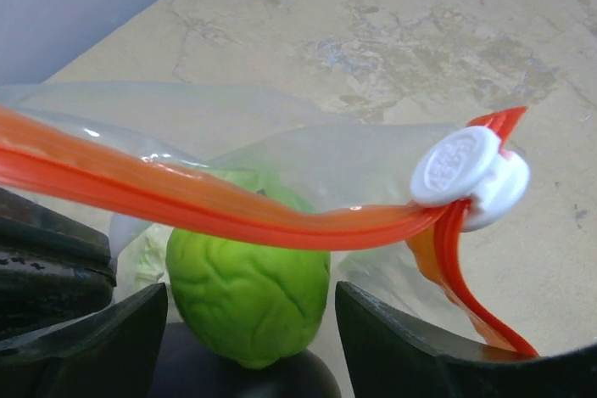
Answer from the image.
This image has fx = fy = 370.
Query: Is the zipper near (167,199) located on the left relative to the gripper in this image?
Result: yep
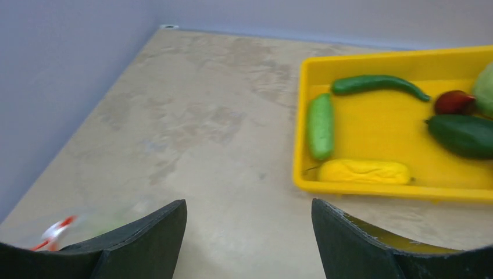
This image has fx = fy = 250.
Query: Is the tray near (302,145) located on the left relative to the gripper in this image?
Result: nope
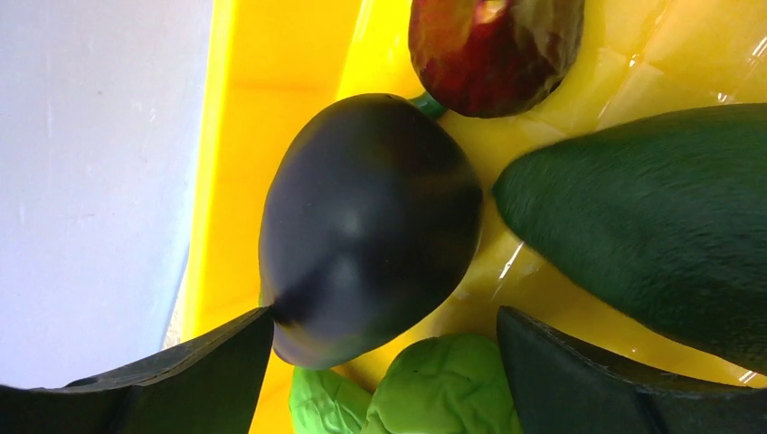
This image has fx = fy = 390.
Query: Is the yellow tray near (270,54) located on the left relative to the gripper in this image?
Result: yep
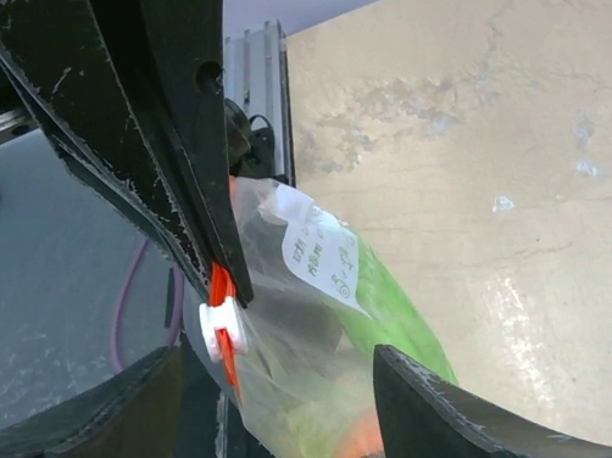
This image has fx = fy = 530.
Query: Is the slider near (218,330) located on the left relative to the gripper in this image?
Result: yep
